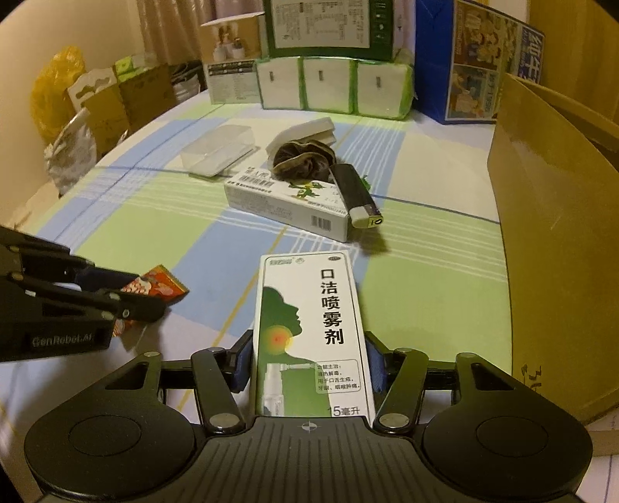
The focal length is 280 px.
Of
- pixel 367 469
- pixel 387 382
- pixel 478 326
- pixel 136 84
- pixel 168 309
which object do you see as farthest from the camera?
pixel 136 84

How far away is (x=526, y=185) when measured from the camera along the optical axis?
17.1 centimetres

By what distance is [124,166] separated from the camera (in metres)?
0.371

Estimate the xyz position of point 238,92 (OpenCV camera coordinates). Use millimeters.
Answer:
(-136, -340, 477)

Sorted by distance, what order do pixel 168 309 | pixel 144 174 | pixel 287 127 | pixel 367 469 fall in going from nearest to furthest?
pixel 367 469
pixel 168 309
pixel 144 174
pixel 287 127

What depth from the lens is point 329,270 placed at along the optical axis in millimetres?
152

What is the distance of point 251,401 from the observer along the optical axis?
106 millimetres

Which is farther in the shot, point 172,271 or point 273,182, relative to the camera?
point 273,182

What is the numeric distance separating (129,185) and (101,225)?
0.267 feet

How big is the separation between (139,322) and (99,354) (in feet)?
0.142

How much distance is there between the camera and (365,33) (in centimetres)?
31.2

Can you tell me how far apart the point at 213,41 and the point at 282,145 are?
0.374 meters

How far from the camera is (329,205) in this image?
221mm

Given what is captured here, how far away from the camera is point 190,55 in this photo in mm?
1277

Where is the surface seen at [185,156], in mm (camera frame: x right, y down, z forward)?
(-146, -131, 303)

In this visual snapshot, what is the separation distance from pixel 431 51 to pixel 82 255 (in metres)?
0.549

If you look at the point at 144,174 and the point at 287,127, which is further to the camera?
the point at 287,127

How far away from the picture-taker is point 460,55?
0.997ft

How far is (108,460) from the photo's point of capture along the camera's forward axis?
0.118ft

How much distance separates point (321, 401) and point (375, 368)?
0.083ft

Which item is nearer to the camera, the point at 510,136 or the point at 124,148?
the point at 510,136

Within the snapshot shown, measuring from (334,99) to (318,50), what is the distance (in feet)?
0.286

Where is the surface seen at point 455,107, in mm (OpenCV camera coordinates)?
(235, -258, 371)
